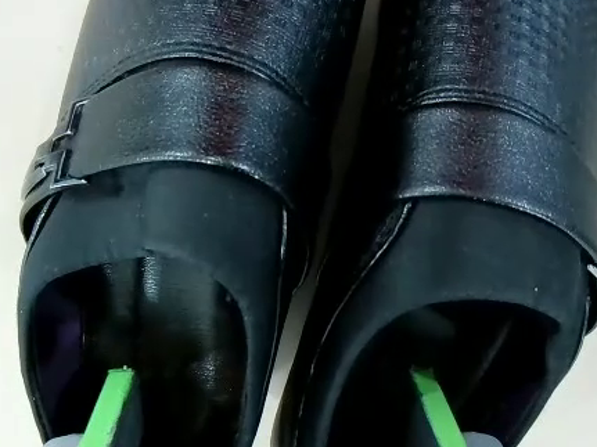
Q: Guess how far pixel (214, 386) is from the lens.
A: 128 millimeters
Q: Estimate the distance from the camera to pixel (581, 140).
A: 110 millimeters
Q: the depth at pixel (93, 444)?
A: 102 millimeters
Q: Guess how far pixel (510, 69) is from the lens.
A: 107 millimeters
Q: For this image, determine the depth of pixel (100, 424).
A: 108 millimeters
Q: Can you estimate how far pixel (510, 69) is from pixel (93, 444)?
A: 131 millimeters
Q: Quick check: how far is pixel (581, 140) from pixel (214, 386)?
A: 114 millimeters
